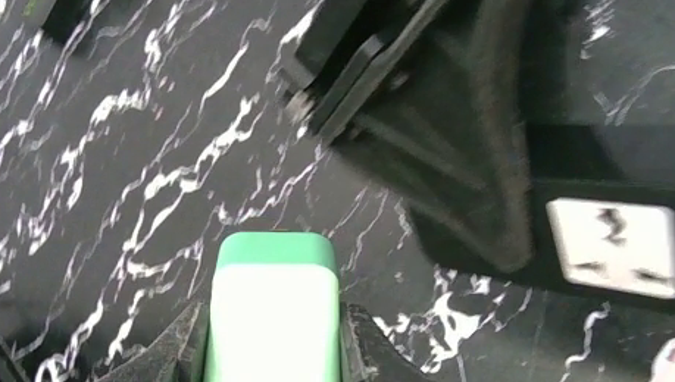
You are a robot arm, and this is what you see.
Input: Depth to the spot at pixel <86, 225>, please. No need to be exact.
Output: From where the picture was taken, the spot at pixel <86, 225> is about 0.51 meters away.
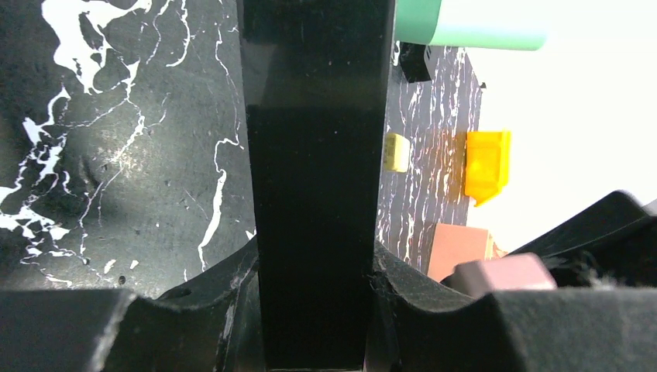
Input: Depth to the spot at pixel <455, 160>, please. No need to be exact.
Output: From where the picture was taken, the spot at pixel <455, 160> is about 0.69 meters away.
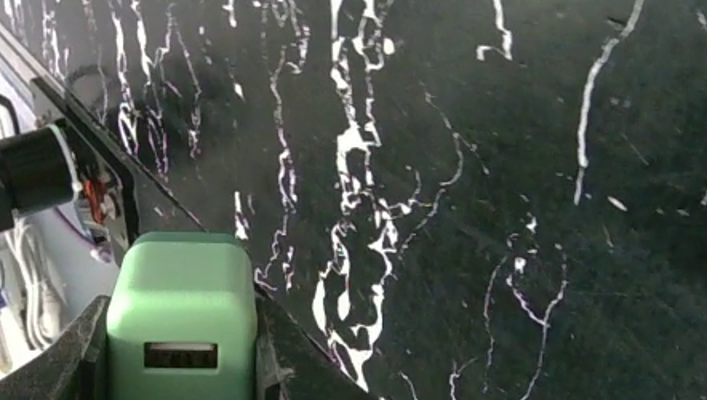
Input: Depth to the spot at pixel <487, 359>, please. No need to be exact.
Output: From where the picture was taken, the spot at pixel <487, 359> is about 0.22 meters away.
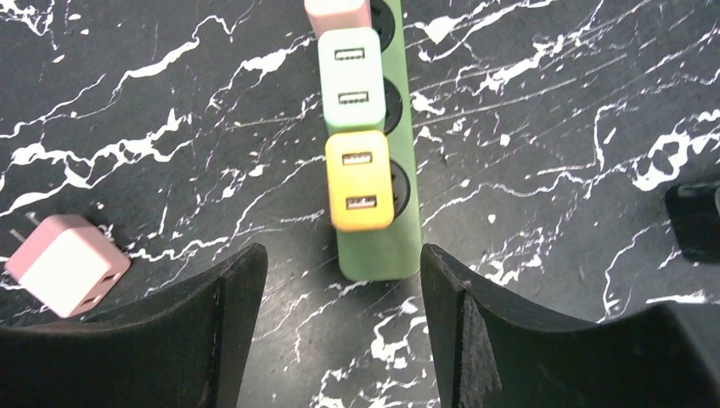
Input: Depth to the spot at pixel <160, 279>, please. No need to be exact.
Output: From where the picture was taken, the spot at pixel <160, 279> is about 0.23 meters away.
